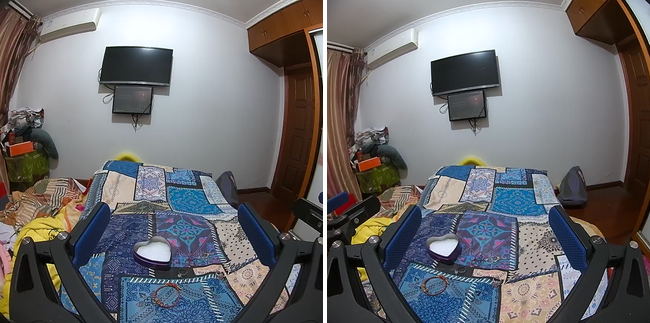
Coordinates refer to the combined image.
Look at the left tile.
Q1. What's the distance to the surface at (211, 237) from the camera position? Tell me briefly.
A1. 16.6 inches, roughly.

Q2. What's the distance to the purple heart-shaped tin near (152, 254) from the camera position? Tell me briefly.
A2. 13.0 inches, roughly.

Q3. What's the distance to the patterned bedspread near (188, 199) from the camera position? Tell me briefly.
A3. 31.2 inches, roughly.

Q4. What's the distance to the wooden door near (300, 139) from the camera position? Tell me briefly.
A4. 52.7 inches, roughly.

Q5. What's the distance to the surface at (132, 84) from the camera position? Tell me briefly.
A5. 54.9 inches, roughly.

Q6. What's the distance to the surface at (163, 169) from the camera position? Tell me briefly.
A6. 39.6 inches, roughly.

